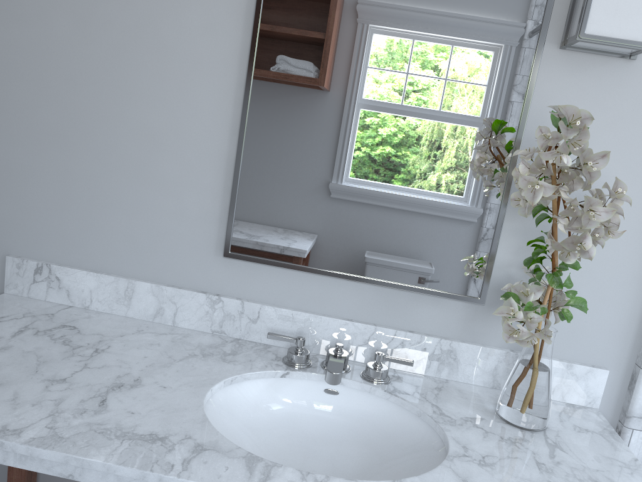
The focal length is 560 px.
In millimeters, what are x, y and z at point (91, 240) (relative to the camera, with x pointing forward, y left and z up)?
(1541, 637, 1)

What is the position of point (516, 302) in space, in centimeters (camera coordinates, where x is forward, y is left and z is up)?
(124, -44, -14)

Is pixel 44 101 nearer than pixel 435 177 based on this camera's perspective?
No

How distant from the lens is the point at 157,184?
1491mm

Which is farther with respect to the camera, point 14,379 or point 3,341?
point 3,341

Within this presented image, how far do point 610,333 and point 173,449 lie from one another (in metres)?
1.11

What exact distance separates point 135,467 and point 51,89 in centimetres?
103

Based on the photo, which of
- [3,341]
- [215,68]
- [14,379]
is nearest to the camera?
[14,379]

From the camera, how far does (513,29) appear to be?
1.30 metres

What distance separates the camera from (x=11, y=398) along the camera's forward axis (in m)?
1.07

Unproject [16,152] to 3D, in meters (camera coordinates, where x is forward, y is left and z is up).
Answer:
(1.52, 0.83, 0.24)

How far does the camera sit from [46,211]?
1539 mm

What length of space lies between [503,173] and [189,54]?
2.77ft

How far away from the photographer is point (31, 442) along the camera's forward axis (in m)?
0.95

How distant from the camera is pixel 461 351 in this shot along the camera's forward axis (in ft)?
4.80

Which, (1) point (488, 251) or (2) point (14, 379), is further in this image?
(1) point (488, 251)

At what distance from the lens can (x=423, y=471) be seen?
1159mm

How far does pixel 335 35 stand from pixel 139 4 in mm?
509

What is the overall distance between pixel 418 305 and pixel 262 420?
1.63ft

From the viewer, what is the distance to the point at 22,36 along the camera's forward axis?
1.46 m

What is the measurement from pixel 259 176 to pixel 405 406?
67cm

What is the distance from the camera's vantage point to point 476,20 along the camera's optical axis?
1308 mm

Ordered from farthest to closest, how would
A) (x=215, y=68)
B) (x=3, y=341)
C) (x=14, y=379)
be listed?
(x=215, y=68) > (x=3, y=341) > (x=14, y=379)
